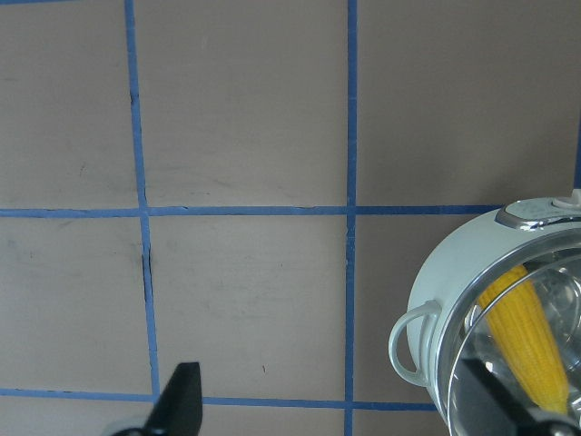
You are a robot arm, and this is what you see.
Question: From this vantage point, how far off is the corn (centimeters)?
Answer: 37.6 centimetres

Question: Give me the side offset to the corn, measured from the fingertips. Answer in centimeters.
Answer: 18.9 centimetres right

